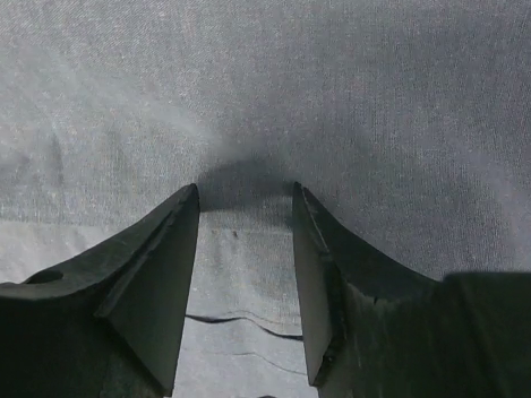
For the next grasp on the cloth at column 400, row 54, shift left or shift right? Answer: right
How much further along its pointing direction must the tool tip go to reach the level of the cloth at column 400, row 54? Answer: approx. 0.013 m
